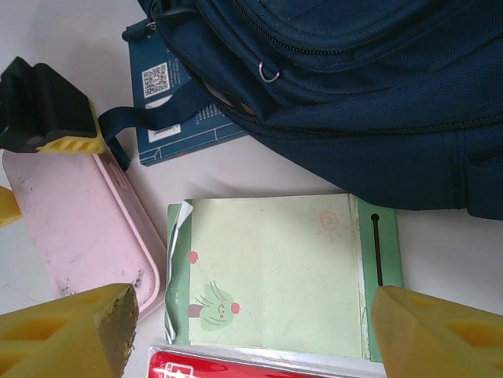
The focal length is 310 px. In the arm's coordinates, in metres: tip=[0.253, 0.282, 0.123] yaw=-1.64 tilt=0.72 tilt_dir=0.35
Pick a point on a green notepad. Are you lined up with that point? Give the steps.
Green notepad: at (276, 272)
Where the gripper would land if lowered vertically: (307, 273)
Gap right in the image ≈ -0.019 m
Gap up in the image ≈ 0.001 m
Image right, in the arm's axes = (cos(yaw), sin(yaw)) = (cos(-1.64), sin(-1.64)) = (-0.069, -0.998)
Image up, in the arm's axes = (-sin(yaw), cos(yaw)) = (0.998, -0.069)
Move = gap right × image right + gap up × image up = -0.019 × (-0.069, -0.998) + 0.001 × (0.998, -0.069) = (0.002, 0.019) m
New position = tip + move = (0.253, 0.282) + (0.002, 0.019) = (0.255, 0.301) m
Length of the move = √(0.002² + 0.019²) = 0.019 m
Lined up (within 0.02 m)? 0.019 < 0.02, so yes
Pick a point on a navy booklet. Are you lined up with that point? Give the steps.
Navy booklet: at (149, 57)
Where the gripper would land if lowered vertically: (307, 273)
Gap right in the image ≈ -0.127 m
Gap up in the image ≈ 0.171 m
Image right, in the arm's axes = (cos(yaw), sin(yaw)) = (cos(-1.64), sin(-1.64)) = (-0.069, -0.998)
Image up, in the arm's axes = (-sin(yaw), cos(yaw)) = (0.998, -0.069)
Move = gap right × image right + gap up × image up = -0.127 × (-0.069, -0.998) + 0.171 × (0.998, -0.069) = (0.179, 0.115) m
New position = tip + move = (0.253, 0.282) + (0.179, 0.115) = (0.432, 0.397) m
Length of the move = √(0.179² + 0.115²) = 0.213 m
Lined up (within 0.02 m)? 0.213 ≥ 0.02, so no
